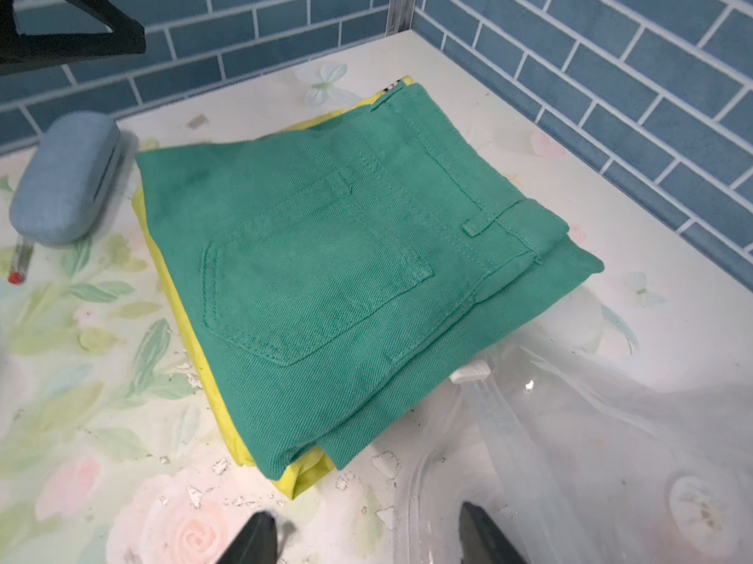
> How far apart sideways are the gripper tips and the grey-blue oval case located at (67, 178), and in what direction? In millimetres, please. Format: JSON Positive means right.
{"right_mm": -276}
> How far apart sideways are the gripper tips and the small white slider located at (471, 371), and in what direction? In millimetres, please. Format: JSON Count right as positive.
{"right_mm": 72}
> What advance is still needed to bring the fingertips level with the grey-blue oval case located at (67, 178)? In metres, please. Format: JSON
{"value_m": 0.286}
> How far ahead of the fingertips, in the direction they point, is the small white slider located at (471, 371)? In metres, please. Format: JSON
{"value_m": 0.130}
